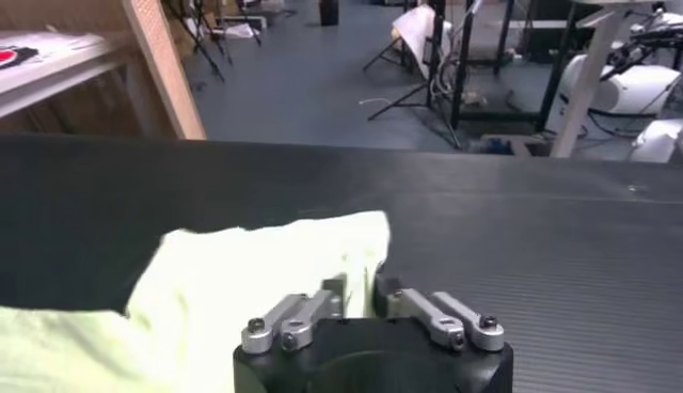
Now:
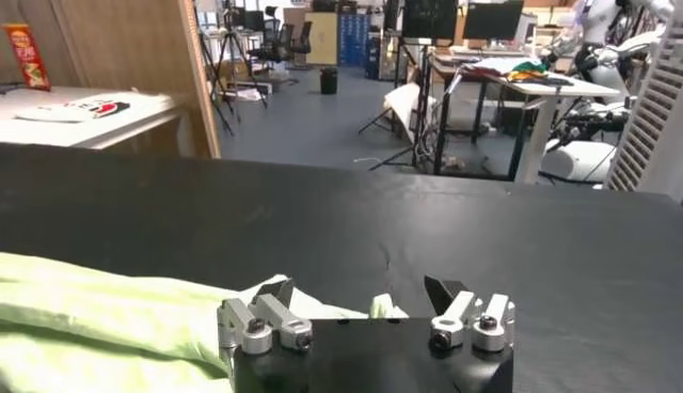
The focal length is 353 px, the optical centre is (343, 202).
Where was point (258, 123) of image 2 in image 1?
[251, 64]
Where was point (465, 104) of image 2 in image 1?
[487, 27]
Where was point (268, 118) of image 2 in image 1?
[262, 57]
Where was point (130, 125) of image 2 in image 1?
[43, 80]
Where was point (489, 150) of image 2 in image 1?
[514, 82]
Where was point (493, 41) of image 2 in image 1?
out of view
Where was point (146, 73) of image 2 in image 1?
[83, 6]
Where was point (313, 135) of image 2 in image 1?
[312, 74]
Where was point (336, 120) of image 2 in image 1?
[338, 55]
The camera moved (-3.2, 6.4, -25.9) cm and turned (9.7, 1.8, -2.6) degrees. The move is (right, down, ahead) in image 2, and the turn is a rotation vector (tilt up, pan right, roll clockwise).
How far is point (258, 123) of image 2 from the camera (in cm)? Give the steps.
Match in image 1: (251, 64)
Lens distortion: small
With the camera's turn undone = (251, 64) rotated by (-9.7, -1.8, 2.6) degrees = (249, 124)
Shift in x = 249 - 258 = -9 px, too small to triangulate
Depth by eye: about 374.6 cm
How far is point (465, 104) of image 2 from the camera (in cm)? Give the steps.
Match in image 1: (487, 27)
Lens distortion: small
With the camera's turn undone = (487, 27) rotated by (-9.7, -1.8, 2.6) degrees = (472, 104)
Shift in x = 472 - 465 = 7 px, too small to triangulate
Depth by eye: about 354.5 cm
